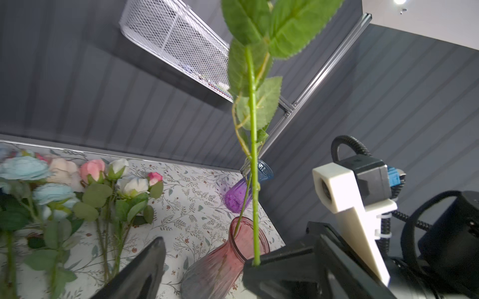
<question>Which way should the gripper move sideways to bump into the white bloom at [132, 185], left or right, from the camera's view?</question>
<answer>Left.</answer>
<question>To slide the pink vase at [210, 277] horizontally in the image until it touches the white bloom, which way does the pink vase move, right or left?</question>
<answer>Left.</answer>
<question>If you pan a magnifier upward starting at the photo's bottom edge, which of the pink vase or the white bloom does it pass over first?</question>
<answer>The pink vase.</answer>
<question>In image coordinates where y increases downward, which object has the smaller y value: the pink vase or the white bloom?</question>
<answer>The white bloom.</answer>
